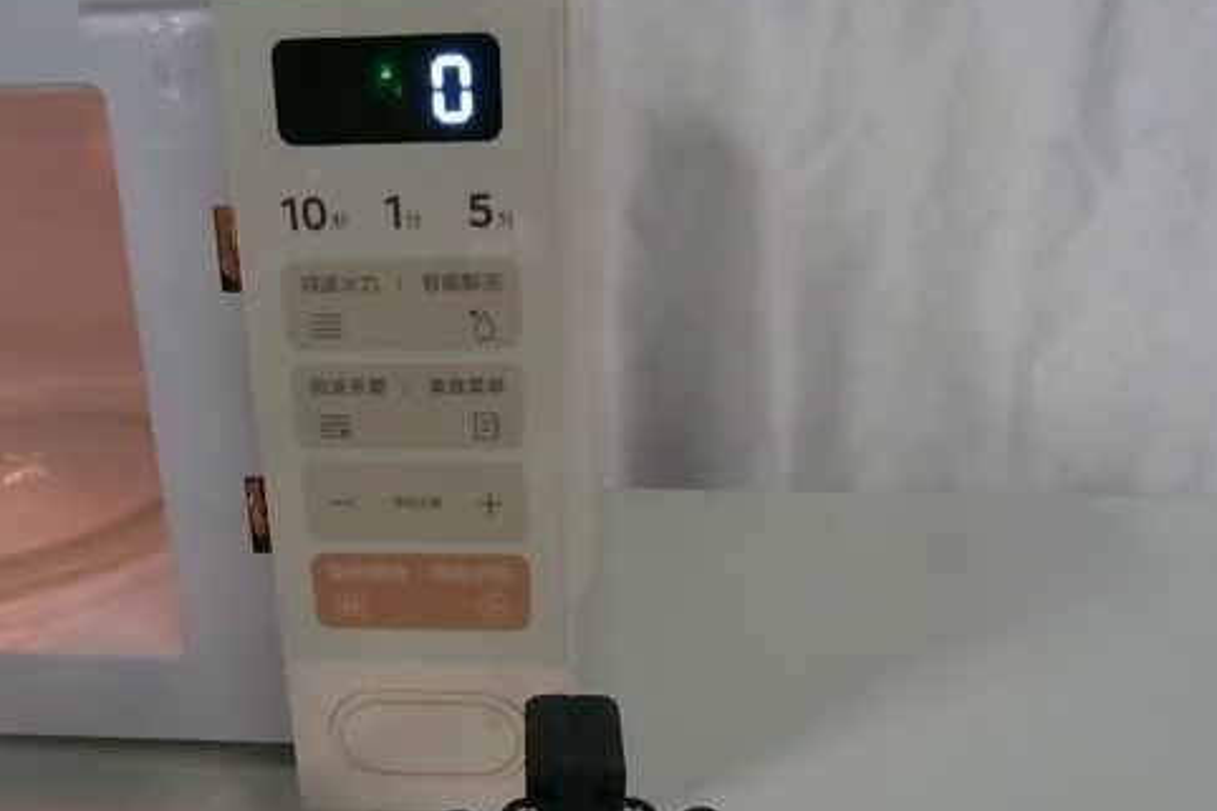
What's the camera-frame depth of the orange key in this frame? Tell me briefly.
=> 10.6 in or so.
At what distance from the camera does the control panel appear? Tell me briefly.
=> The control panel sits about 9.8 in away.
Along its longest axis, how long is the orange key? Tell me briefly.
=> 2.3 in or so.
